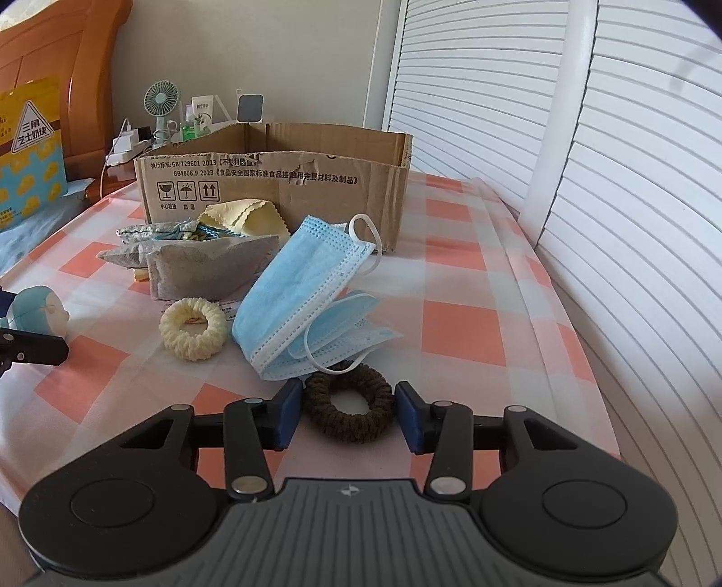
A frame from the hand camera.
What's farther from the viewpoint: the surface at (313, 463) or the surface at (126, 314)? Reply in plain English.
Of the surface at (313, 463) and the surface at (126, 314), the more remote from the camera is the surface at (126, 314).
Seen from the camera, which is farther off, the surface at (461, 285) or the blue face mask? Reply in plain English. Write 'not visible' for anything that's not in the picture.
Comparing how far the surface at (461, 285) and the blue face mask are from the camera, the farther is the surface at (461, 285).
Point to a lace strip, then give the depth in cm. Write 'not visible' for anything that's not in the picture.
not visible
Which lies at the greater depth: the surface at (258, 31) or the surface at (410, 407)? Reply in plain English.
Between the surface at (258, 31) and the surface at (410, 407), the more distant from the lens is the surface at (258, 31).
